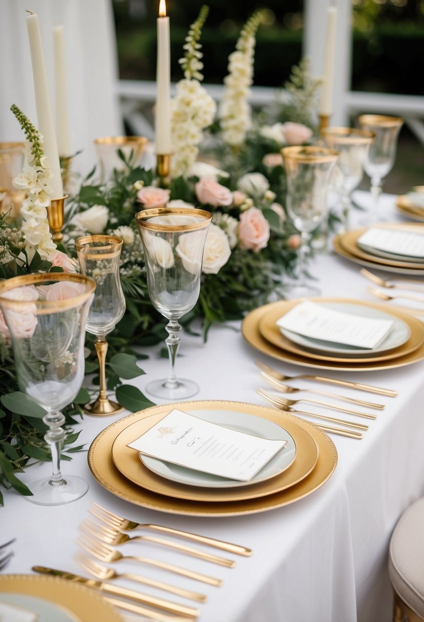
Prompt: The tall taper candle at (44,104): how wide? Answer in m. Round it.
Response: 0.02

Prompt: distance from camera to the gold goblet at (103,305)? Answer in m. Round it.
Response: 1.35

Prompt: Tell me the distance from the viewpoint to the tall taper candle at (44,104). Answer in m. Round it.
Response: 1.45

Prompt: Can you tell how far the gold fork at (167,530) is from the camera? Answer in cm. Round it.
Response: 116

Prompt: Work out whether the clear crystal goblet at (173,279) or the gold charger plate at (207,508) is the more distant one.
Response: clear crystal goblet

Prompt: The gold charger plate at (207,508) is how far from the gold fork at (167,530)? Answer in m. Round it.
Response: 0.05

